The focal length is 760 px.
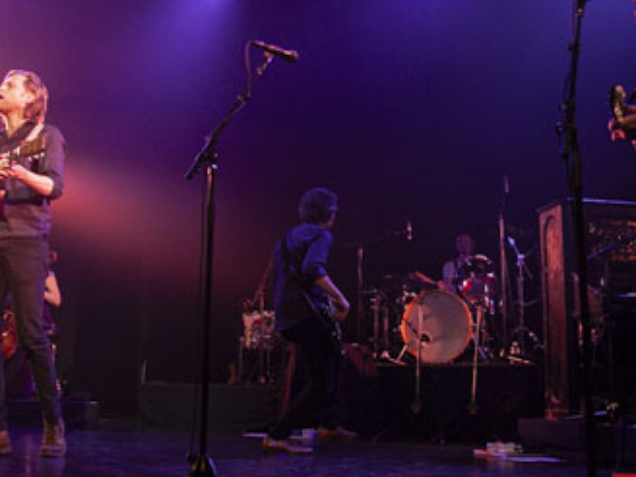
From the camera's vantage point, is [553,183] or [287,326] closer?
[287,326]

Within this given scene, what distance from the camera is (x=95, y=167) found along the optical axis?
11147mm

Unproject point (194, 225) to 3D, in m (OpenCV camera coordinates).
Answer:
(-1.84, -0.19, 11.16)

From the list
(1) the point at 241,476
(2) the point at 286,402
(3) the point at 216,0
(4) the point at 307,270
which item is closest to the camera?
(1) the point at 241,476

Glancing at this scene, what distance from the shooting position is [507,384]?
817cm

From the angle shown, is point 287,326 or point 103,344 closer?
point 287,326

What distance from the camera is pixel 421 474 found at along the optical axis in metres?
4.70

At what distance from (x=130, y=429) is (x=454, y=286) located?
4287 millimetres

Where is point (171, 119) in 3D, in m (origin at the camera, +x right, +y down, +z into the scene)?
(-2.16, -1.76, 10.93)

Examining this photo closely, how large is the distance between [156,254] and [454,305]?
451 centimetres

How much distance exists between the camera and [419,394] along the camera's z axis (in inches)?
333

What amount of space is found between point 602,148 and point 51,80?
7707 mm

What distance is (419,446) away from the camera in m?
7.37

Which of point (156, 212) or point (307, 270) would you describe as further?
point (156, 212)

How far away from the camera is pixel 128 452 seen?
5.40m

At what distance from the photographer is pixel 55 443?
4.68m

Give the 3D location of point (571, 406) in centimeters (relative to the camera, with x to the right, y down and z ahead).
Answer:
(211, 140, 662)

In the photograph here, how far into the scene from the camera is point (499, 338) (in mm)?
9716

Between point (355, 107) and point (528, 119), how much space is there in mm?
2462

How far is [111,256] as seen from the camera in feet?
36.0

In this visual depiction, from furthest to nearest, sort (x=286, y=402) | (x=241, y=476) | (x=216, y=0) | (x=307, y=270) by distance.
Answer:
(x=216, y=0)
(x=286, y=402)
(x=307, y=270)
(x=241, y=476)

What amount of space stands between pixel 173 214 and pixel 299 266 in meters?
5.61

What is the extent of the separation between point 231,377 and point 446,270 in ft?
11.4
